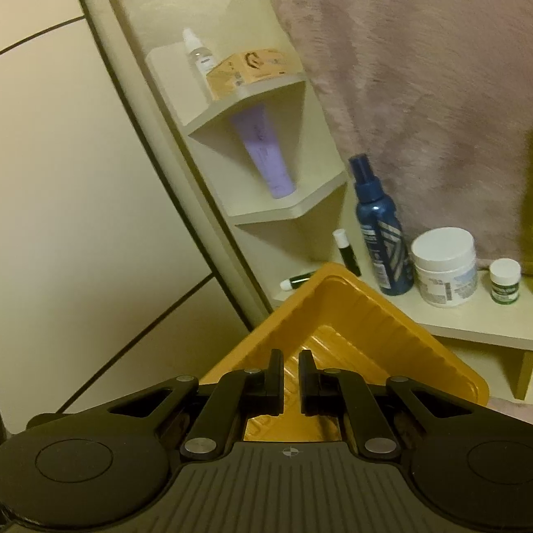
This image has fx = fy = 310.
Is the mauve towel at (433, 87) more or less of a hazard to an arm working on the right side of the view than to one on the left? More.
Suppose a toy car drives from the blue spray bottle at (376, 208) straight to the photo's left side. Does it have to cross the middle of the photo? Yes.
